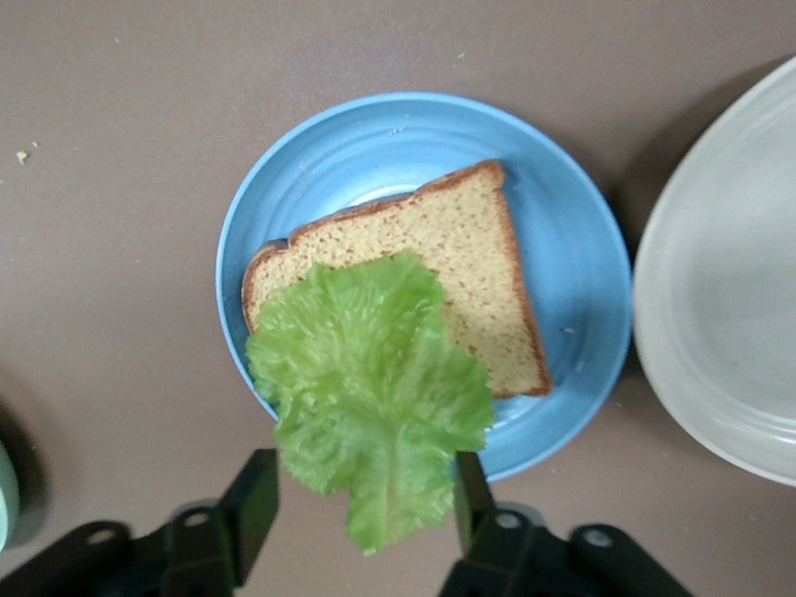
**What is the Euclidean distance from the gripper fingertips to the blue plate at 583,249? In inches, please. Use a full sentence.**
The Euclidean distance from the gripper fingertips to the blue plate at 583,249 is 5.3 inches.

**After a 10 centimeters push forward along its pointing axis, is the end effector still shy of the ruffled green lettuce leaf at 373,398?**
No.

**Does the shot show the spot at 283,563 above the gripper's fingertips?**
No.

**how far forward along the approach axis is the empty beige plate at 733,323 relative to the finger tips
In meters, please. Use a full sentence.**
The along-axis distance from the fingertips to the empty beige plate at 733,323 works out to 0.059 meters.

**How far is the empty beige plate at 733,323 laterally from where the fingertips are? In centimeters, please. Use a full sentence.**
Seen from the wrist camera, the empty beige plate at 733,323 is offset from the fingertips by 16.4 centimeters right.

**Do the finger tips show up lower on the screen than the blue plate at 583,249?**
Yes.

